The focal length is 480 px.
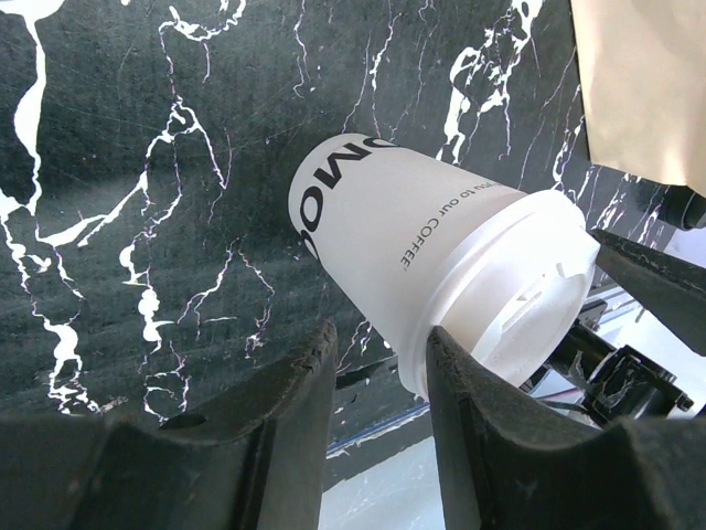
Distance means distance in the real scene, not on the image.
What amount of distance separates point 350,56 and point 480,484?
0.624 feet

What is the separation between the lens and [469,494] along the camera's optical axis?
6.7 cm

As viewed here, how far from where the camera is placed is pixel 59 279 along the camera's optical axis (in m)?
0.186

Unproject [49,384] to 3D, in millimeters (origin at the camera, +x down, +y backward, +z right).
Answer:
(50, -206, -126)

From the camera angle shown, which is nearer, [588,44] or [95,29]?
[95,29]

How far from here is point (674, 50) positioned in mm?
259

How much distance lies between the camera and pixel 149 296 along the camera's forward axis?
0.212 meters

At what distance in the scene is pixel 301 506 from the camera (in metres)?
0.089

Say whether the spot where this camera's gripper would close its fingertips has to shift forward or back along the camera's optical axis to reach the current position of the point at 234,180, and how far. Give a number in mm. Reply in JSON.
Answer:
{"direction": "forward", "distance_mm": 58}

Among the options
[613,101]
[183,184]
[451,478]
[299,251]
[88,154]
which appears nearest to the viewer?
[451,478]

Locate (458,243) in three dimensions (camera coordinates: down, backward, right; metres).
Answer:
(-0.006, -0.141, 0.032)

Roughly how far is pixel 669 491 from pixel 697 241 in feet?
2.623

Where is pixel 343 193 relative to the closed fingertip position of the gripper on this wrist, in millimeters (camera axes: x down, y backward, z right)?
(-47, -38, -12)

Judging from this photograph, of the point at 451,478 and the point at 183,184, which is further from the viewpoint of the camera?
the point at 183,184

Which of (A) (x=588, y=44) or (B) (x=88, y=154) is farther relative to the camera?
(A) (x=588, y=44)

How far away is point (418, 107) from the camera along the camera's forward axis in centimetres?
24.5

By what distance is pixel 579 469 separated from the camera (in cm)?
3.8

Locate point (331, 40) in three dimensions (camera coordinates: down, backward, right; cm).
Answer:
(-9.3, -19.9, -0.9)

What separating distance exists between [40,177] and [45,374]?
8.6 cm

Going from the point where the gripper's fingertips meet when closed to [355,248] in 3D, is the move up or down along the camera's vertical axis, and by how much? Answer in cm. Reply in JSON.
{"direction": "up", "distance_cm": 2.5}

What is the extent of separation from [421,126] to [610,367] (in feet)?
1.243

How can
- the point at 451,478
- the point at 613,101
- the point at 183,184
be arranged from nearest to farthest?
the point at 451,478
the point at 183,184
the point at 613,101

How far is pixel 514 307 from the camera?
5.38 inches

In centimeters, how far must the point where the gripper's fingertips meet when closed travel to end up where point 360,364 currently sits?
19.5

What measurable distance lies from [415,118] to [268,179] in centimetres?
8.6

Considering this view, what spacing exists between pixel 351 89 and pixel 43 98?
118 millimetres

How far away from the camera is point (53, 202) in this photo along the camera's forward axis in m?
0.171
